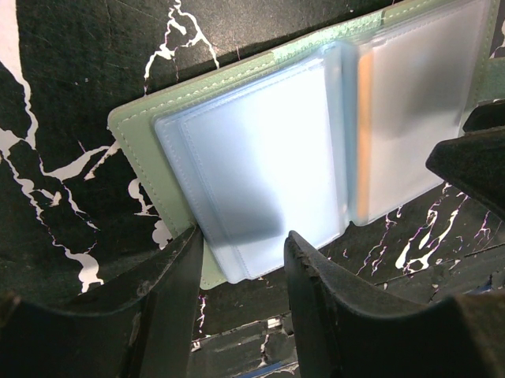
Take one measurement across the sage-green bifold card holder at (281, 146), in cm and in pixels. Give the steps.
Real size: about 15.5 cm
Edges: (156, 208), (489, 44)
Size in the image = sqrt((489 - 156)^2 + (208 - 44)^2) = 371 px
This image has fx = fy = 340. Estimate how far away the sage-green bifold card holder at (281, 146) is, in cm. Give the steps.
Depth = focal length * real size / size in the image = 340 * 15.5 / 371 = 14.2 cm
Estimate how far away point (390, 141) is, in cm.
14.7
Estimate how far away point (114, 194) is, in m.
0.127
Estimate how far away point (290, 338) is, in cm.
25.0
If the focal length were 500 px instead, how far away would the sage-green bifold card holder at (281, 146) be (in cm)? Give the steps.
Depth = focal length * real size / size in the image = 500 * 15.5 / 371 = 20.9 cm
